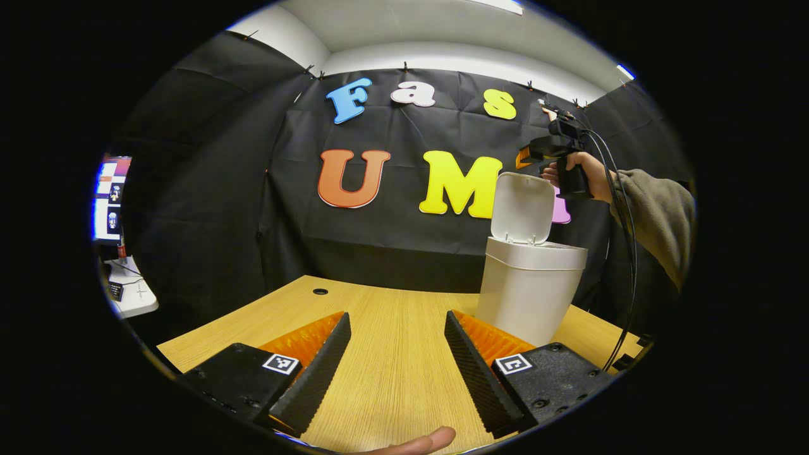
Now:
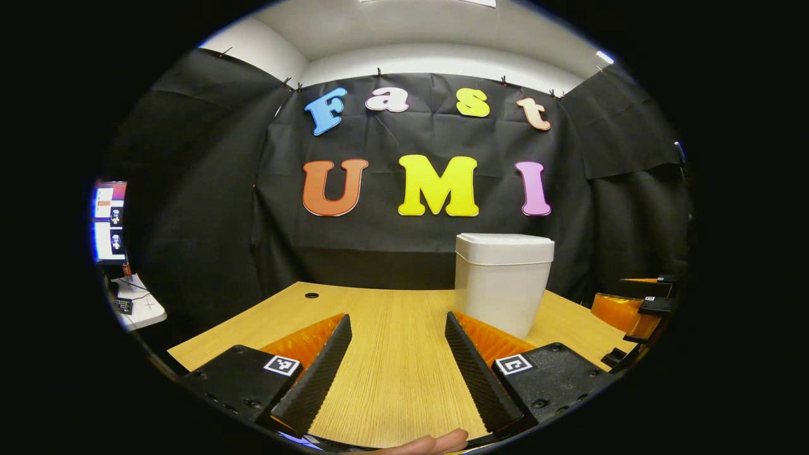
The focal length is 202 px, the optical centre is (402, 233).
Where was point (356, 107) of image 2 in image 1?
[381, 98]
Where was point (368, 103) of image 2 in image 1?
[393, 95]
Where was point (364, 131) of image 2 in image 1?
[388, 123]
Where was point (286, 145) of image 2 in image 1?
[304, 131]
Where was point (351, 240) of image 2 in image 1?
[367, 235]
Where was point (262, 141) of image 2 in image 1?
[279, 126]
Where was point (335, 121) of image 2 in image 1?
[358, 111]
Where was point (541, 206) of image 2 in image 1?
[562, 215]
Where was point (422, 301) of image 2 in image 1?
[438, 304]
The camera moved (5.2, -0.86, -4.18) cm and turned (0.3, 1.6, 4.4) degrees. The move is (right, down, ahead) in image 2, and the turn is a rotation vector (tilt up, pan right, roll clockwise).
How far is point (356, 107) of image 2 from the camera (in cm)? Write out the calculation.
Same point in image 1: (381, 98)
Lens distortion: too large to triangulate
Estimated depth ≈ 84.0 cm
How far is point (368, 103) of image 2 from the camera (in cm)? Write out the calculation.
Same point in image 1: (393, 95)
Lens distortion: too large to triangulate
Estimated depth ≈ 84.8 cm
